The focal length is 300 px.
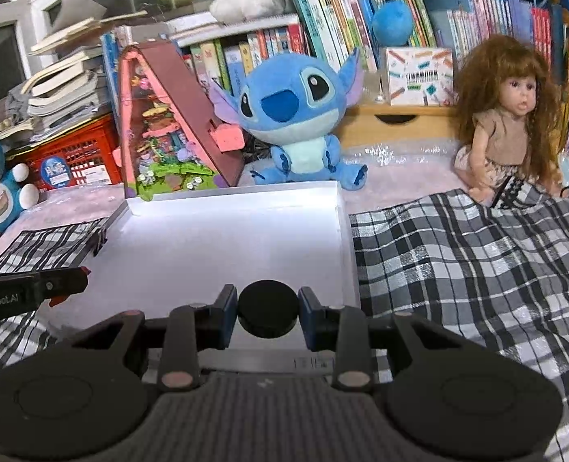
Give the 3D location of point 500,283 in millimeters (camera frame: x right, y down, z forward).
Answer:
(211, 52, 236)

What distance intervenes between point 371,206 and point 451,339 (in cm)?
31.1

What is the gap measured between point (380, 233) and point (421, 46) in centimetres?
37.0

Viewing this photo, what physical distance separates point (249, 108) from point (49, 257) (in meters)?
0.363

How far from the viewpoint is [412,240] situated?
0.934ft

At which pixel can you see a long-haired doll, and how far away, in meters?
(509, 123), 0.327 meters

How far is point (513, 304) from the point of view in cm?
21.5

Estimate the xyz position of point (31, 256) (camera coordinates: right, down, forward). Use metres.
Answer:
(-0.406, 0.046, 0.360)

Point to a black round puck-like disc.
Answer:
(268, 312)

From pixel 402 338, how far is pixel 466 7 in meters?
0.552

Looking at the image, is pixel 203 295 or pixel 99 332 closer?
pixel 99 332

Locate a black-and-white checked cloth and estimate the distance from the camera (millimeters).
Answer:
(473, 269), 251 millimeters

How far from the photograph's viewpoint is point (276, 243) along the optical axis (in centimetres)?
32.6

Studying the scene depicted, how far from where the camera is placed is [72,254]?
33.3cm

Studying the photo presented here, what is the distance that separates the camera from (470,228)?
29.8 centimetres

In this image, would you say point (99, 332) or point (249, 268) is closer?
point (99, 332)

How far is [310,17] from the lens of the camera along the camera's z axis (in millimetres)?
401

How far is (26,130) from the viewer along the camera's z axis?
443 millimetres

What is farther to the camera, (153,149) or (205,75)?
(205,75)

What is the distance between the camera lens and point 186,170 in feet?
1.378
